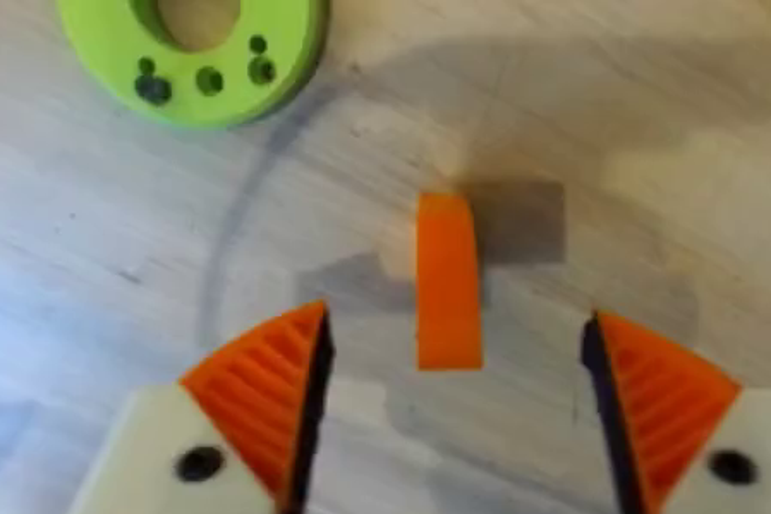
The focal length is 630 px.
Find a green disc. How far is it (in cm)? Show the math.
Position in the image: (193, 61)
Endpoints: (83, 64), (316, 64)
Apparent span = 316 − 83 = 233 px
Physical span ≈ 8.1 cm
Distance from the camera = focal length × physical span / apparent span = 630 × 8.1 / 233 = 21.9 cm
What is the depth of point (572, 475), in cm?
30.3
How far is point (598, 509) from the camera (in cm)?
31.0
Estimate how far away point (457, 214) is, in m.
0.222
